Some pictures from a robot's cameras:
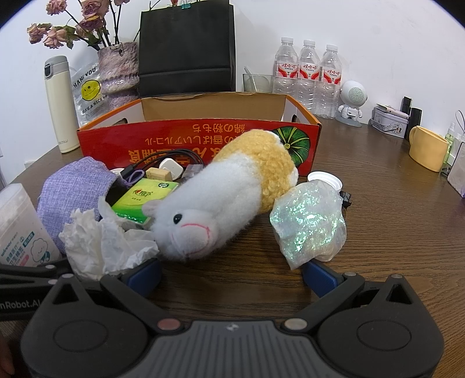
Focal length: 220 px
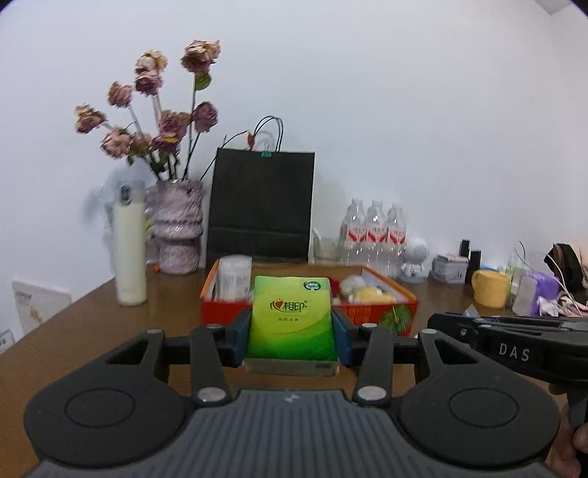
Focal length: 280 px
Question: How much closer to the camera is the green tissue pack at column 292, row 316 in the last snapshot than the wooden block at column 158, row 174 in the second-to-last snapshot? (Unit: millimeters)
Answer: 93

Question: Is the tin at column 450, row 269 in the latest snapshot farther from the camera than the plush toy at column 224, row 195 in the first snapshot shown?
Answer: Yes

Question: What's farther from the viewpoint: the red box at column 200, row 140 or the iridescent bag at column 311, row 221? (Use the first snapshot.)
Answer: red box

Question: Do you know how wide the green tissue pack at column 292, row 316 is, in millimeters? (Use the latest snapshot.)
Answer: 40

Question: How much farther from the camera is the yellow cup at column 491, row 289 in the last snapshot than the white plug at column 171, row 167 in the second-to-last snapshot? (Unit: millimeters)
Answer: 305

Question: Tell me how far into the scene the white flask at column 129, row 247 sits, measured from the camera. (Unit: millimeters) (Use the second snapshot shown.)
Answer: 427

